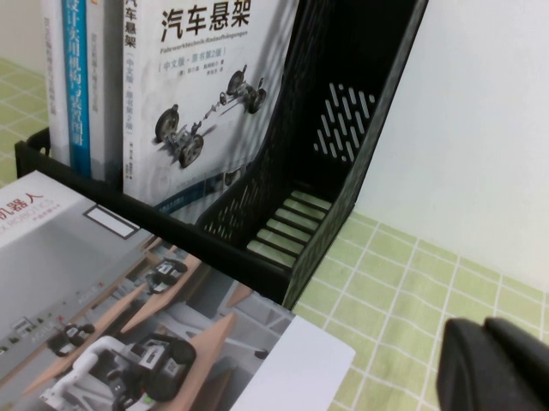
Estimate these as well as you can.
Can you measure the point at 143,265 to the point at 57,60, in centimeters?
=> The vector from the point at 143,265 to the point at 57,60 has a length of 16.6 centimeters.
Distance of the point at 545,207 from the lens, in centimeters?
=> Seen from the camera, the point at 545,207 lies at a depth of 51.4 centimeters.
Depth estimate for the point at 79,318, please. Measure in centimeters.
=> Judging by eye, the point at 79,318 is 31.3 centimeters from the camera.
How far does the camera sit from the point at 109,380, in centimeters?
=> Measured from the camera, the point at 109,380 is 28.6 centimeters away.
